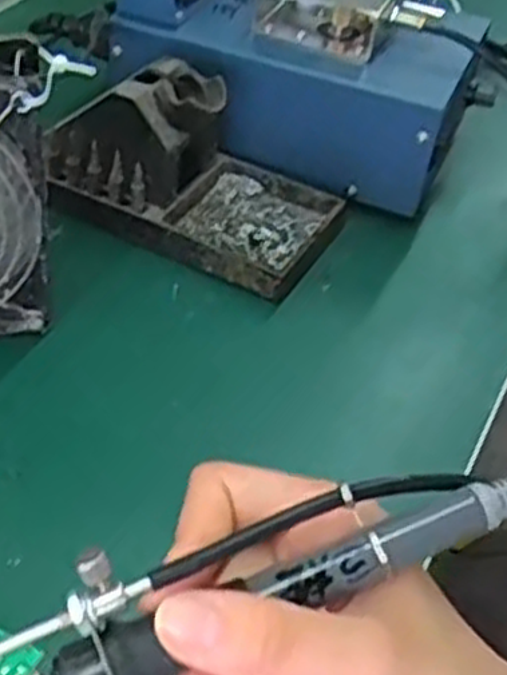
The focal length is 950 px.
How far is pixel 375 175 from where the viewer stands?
48.8 centimetres

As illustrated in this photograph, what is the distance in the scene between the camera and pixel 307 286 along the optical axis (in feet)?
1.494

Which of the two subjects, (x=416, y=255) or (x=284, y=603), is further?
(x=416, y=255)

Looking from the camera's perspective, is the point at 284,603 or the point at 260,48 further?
the point at 260,48

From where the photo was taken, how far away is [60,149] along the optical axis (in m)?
0.460

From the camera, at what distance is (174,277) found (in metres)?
0.447

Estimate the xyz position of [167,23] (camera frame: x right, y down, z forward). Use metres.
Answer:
(-0.044, -0.162, 0.487)

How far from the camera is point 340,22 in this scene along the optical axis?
495mm

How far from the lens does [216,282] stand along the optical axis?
44.7cm

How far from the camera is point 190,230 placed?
0.468 m

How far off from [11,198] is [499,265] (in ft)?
0.842

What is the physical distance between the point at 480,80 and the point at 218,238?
0.583 ft

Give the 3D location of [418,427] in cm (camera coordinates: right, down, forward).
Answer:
(6.9, 3.8, 41.0)

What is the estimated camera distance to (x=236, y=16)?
0.504 meters

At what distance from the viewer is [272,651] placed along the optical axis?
22.8cm

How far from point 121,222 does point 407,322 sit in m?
0.145

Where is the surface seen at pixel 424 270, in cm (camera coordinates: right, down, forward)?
(8.6, -3.4, 48.8)

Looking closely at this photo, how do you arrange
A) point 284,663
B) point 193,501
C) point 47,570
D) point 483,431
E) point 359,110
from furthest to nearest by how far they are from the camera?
point 359,110 → point 483,431 → point 47,570 → point 193,501 → point 284,663

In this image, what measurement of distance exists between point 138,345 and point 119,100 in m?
0.116

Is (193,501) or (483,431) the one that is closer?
(193,501)

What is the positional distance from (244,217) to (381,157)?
0.244 feet

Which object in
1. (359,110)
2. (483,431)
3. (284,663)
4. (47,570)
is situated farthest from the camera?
(359,110)

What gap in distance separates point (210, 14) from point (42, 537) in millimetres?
300
